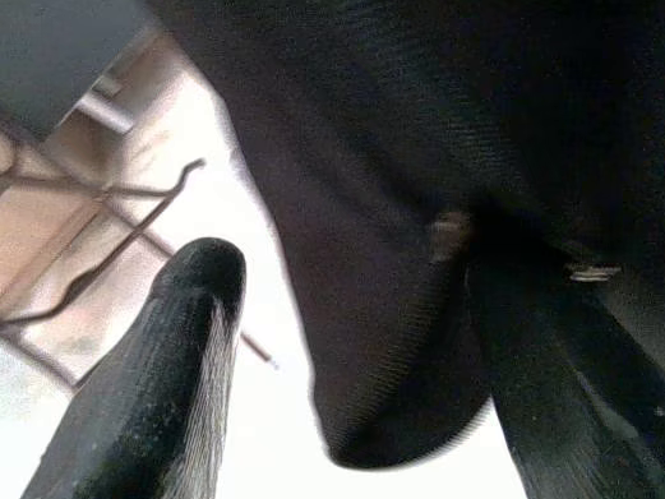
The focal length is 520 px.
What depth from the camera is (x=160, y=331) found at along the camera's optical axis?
0.07 meters

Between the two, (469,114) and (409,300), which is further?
(409,300)

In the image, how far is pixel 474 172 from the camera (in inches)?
2.98

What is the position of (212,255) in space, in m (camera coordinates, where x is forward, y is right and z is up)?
(0.095, -0.022, -0.001)

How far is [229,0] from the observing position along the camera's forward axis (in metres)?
0.07

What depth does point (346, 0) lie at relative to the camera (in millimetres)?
63

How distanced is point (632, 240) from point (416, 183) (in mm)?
35

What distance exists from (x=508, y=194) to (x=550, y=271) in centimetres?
1.3

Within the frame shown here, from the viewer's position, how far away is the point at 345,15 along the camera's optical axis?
0.06 m

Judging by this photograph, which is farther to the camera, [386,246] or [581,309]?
[386,246]

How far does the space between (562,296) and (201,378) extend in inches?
1.95

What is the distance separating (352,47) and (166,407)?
0.05 meters

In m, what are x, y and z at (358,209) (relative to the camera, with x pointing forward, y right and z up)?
(0.094, 0.005, 0.007)

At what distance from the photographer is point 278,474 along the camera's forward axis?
0.84 metres

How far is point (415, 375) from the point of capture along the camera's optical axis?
0.10 metres

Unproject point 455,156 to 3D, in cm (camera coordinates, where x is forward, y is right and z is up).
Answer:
(7.4, 1.7, 1.3)

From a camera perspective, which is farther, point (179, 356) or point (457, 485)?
point (457, 485)

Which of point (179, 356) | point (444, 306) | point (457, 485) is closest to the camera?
point (179, 356)

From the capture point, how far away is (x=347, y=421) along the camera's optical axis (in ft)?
0.35

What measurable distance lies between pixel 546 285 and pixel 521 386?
0.58 inches

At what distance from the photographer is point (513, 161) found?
7.4 centimetres

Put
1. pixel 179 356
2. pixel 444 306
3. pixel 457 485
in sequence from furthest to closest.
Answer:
pixel 457 485 → pixel 444 306 → pixel 179 356

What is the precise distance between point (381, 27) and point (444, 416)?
0.08m
